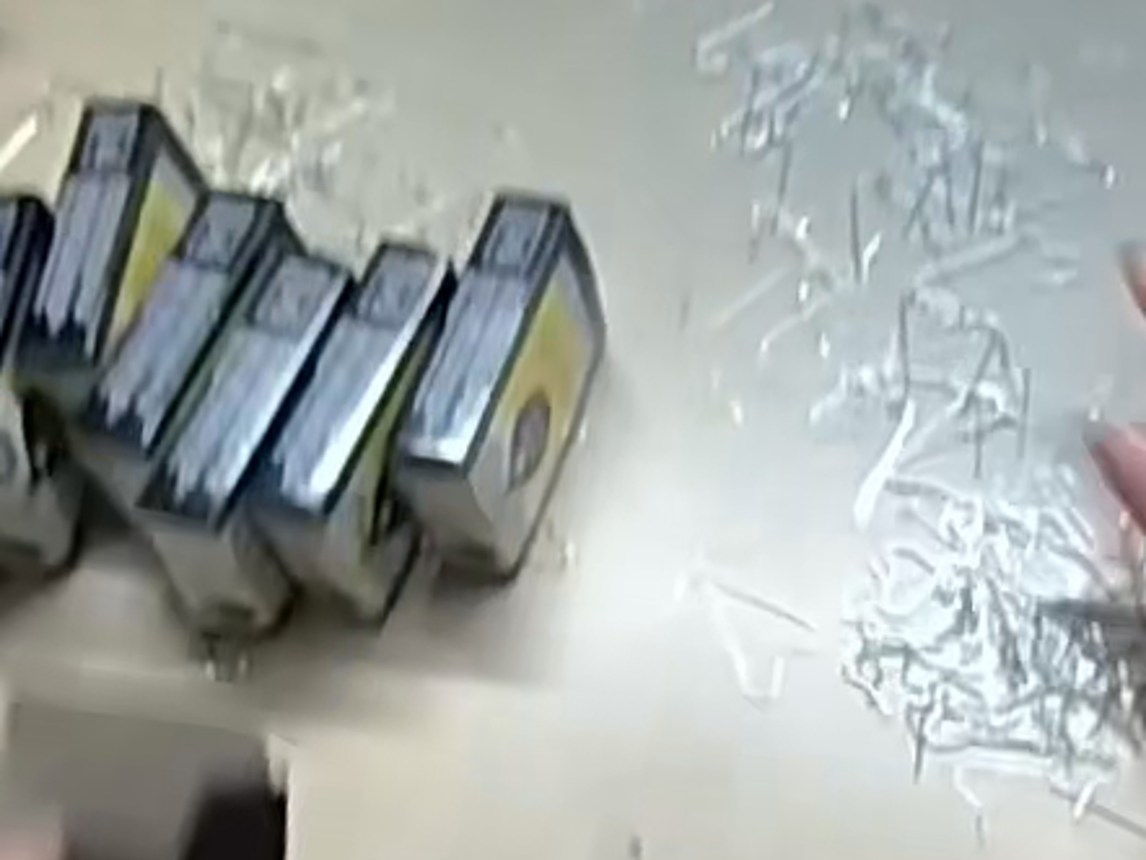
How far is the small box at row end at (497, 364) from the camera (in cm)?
40.8
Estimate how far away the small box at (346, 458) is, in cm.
40.4
